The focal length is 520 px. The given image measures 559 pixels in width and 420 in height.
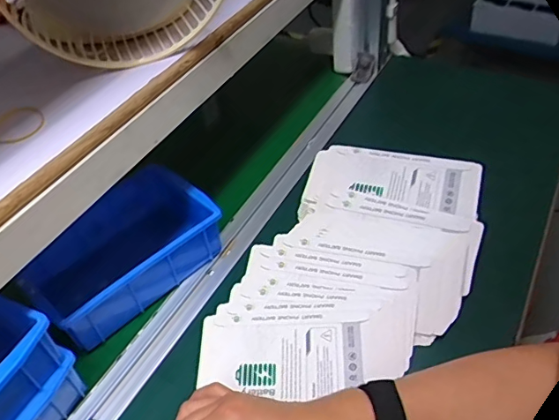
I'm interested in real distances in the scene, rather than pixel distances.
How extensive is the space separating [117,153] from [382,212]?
27.9cm

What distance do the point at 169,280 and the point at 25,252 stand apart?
7.89 inches

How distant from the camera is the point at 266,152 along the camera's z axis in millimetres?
1099

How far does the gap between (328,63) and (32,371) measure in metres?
0.634

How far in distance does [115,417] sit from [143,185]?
27.1cm

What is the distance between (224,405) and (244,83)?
0.730 metres

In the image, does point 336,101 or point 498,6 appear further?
point 498,6

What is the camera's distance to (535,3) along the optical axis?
1.790 m

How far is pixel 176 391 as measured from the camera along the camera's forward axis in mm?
477

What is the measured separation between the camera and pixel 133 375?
0.495 meters

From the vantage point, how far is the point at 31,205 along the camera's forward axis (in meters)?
0.368

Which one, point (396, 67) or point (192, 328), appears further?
point (396, 67)

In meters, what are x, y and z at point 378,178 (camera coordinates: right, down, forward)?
(0.112, -0.035, 0.584)

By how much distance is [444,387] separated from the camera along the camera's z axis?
0.400m

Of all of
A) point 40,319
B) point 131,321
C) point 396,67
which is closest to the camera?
point 40,319

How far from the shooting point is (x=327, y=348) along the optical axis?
482mm

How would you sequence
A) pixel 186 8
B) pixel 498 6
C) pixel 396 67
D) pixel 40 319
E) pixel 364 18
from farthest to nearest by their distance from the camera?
1. pixel 498 6
2. pixel 396 67
3. pixel 364 18
4. pixel 186 8
5. pixel 40 319

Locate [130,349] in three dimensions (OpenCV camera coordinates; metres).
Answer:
(-0.150, 0.141, 0.519)

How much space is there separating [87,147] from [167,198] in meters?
0.246

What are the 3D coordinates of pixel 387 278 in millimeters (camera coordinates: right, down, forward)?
(107, 68, 511)

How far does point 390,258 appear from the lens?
517 mm

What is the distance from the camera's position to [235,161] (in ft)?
3.794

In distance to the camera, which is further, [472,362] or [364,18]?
[364,18]
